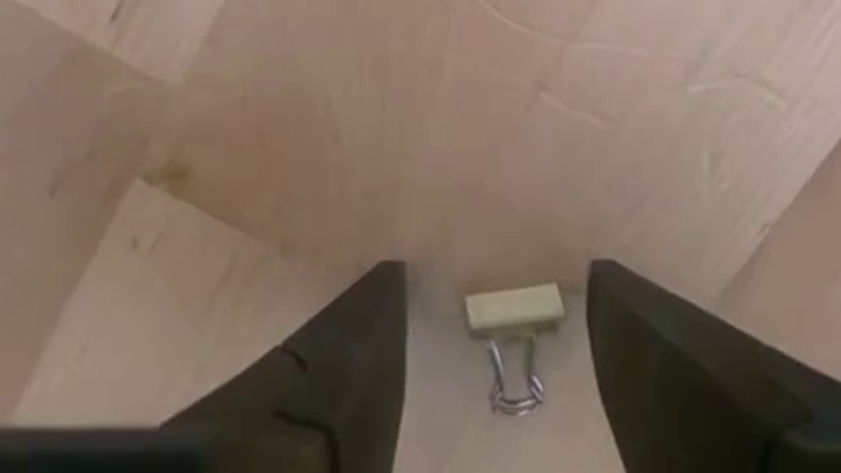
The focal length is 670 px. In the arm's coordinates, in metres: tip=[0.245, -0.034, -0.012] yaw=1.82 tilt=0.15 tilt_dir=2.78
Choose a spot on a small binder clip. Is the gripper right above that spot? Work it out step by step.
Small binder clip: at (514, 336)
Where the gripper would land: (487, 300)
Error right in the image ≈ 0.005 m
Error up in the image ≈ -0.005 m
Image right, in the arm's axes = (cos(yaw), sin(yaw)) = (cos(1.82), sin(1.82)) = (-0.247, 0.969)
Image up, in the arm's axes = (-sin(yaw), cos(yaw)) = (-0.969, -0.247)
Move = error right · image right + error up · image up = 0.005 · (-0.247, 0.969) + (-0.005) · (-0.969, -0.247) = (0.004, 0.006) m
Goal = tip + move = (0.245, -0.034) + (0.004, 0.006) = (0.249, -0.028) m
Length of the move = √(0.004² + 0.006²) = 0.007 m
Lined up (within 0.02 m)? 0.007 < 0.02, so yes
